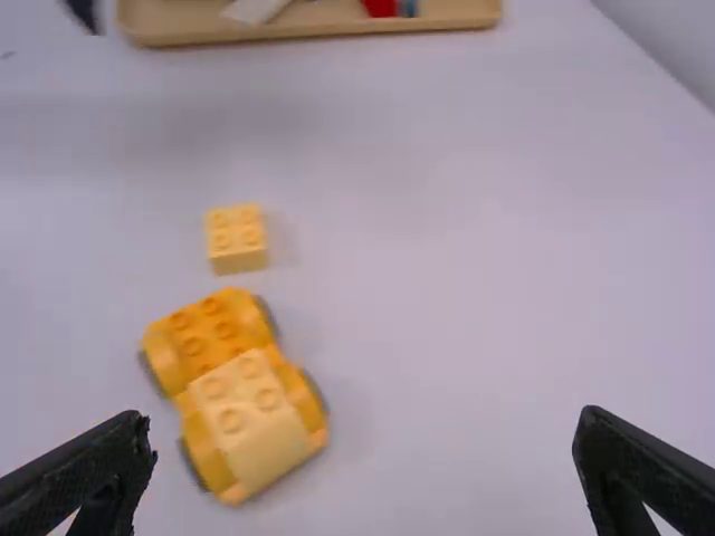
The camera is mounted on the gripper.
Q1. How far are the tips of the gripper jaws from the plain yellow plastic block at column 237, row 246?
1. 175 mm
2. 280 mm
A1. 1

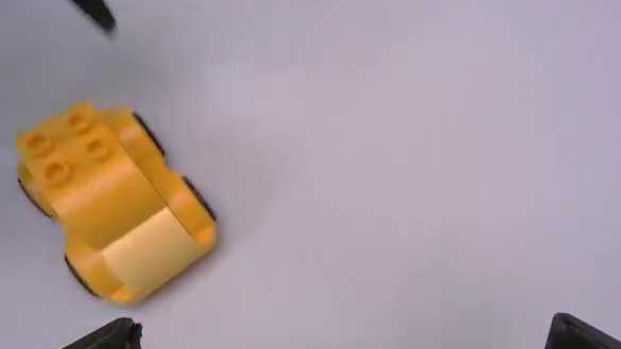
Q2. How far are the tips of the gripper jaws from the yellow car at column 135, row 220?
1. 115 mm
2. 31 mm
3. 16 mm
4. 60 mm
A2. 1

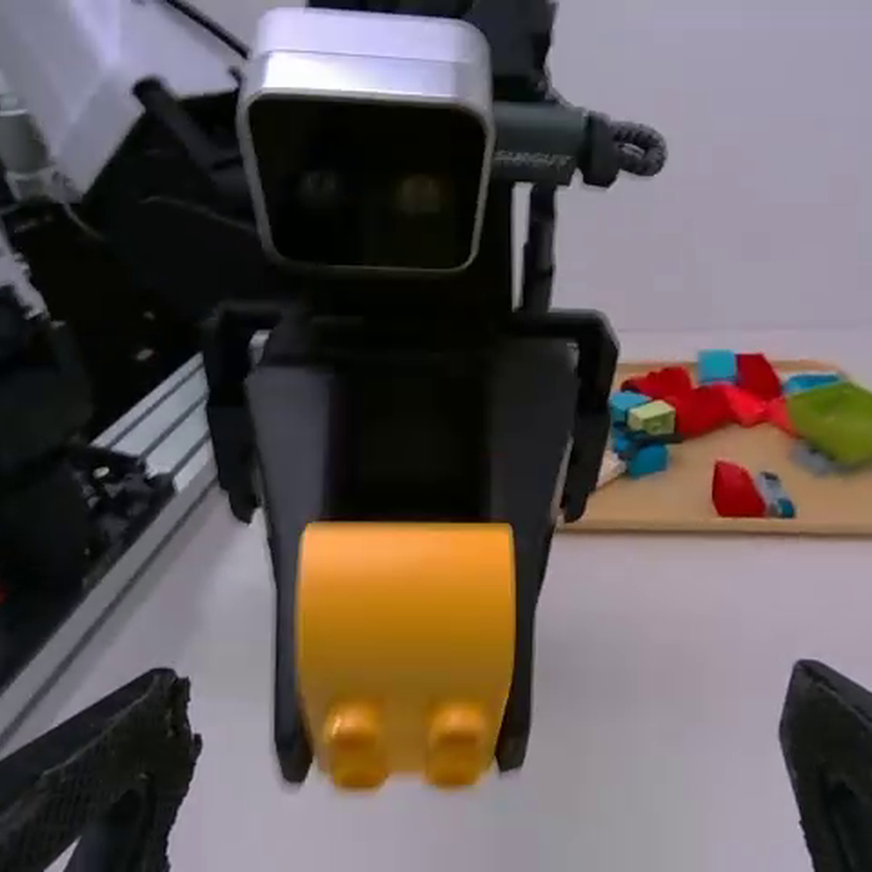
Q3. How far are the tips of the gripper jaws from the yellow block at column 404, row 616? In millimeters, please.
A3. 19 mm

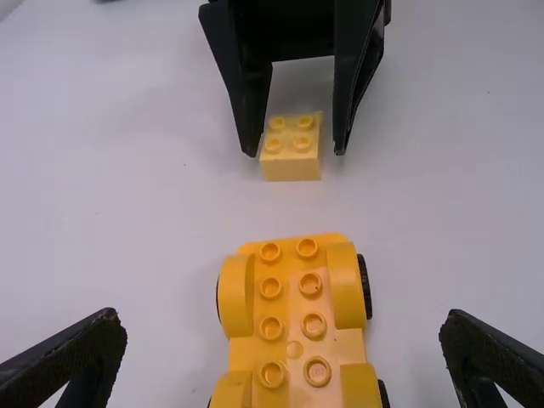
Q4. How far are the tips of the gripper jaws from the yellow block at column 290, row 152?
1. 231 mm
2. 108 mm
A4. 2

